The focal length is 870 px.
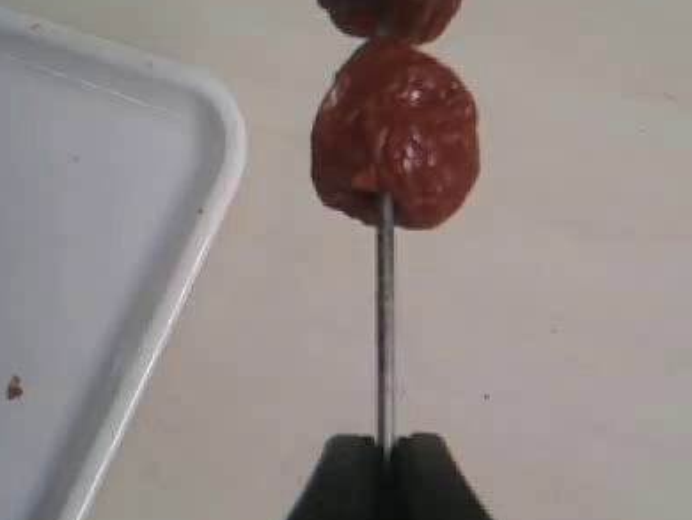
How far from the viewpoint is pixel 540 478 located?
0.745 ft

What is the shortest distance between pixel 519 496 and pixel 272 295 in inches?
3.58

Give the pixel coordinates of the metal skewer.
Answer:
(384, 327)

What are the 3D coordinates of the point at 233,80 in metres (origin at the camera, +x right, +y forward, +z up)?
(-0.037, 0.286, 0.058)

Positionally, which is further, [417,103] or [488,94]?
[488,94]

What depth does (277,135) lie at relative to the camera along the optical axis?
276 millimetres

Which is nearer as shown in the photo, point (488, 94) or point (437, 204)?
point (437, 204)

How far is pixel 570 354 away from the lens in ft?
0.76

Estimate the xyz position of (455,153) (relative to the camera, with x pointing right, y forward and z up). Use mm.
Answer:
(14, 112, 14)

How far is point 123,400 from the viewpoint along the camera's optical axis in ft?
0.85

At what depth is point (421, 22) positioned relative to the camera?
11.5 cm

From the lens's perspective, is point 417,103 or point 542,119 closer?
point 417,103

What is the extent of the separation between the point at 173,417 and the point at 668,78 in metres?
0.17

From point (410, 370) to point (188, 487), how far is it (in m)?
0.07

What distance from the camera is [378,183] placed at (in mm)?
110

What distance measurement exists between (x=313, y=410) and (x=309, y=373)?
11mm

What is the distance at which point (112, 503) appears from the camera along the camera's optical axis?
0.849 feet

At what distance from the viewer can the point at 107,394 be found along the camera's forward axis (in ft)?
0.87
